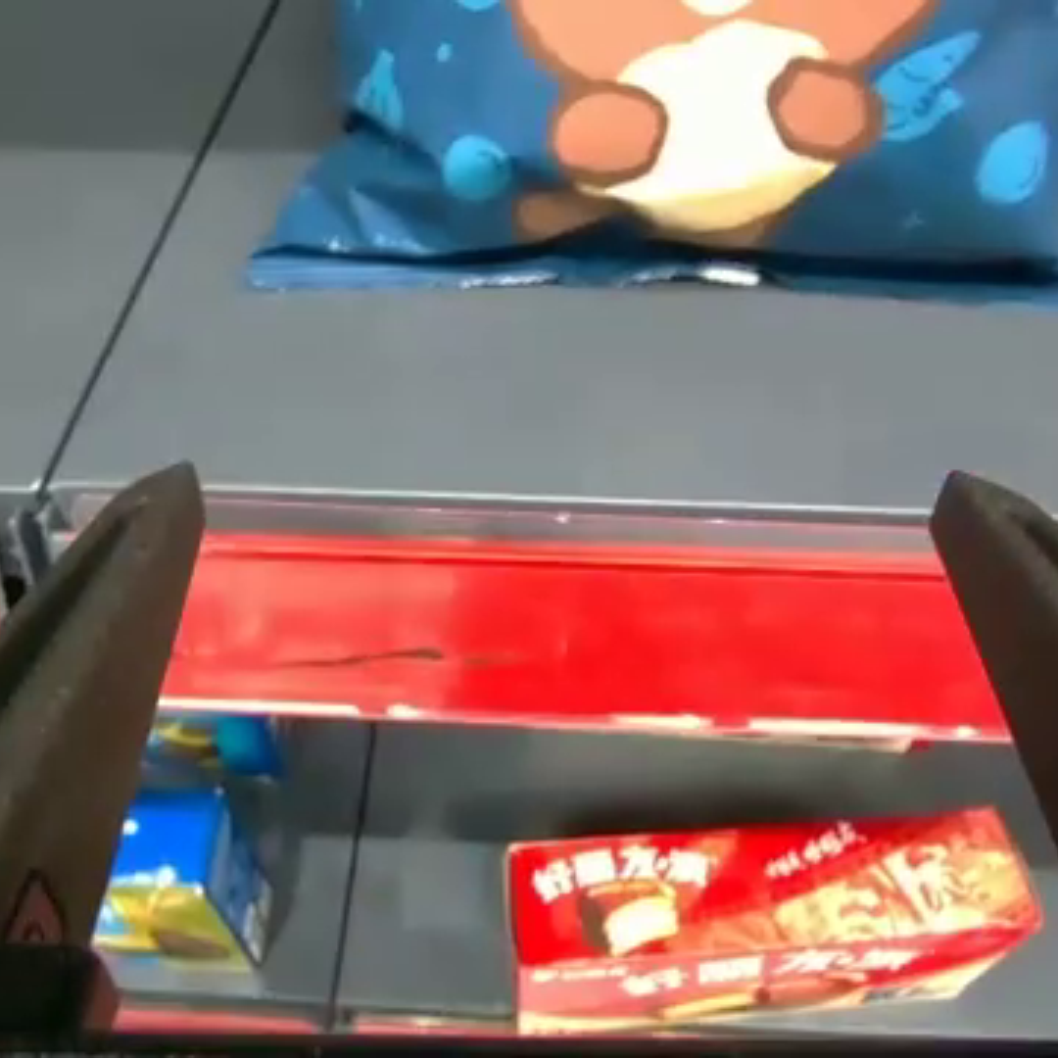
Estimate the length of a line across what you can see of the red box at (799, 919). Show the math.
Actual size ≈ 24.8 cm
Endpoints: (514, 941), (1036, 902)
Size in the image = √((1036 − 514)² + (941 − 902)²) = 523 px
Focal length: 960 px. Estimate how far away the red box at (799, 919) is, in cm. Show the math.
Distance from the camera = focal length × actual size / size in the image = 960 × 24.8 / 523 = 45.5 cm
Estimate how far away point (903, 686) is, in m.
0.200
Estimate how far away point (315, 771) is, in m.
0.593
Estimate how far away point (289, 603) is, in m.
0.200
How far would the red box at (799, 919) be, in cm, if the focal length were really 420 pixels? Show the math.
Distance from the camera = focal length × actual size / size in the image = 420 × 24.8 / 523 = 19.9 cm
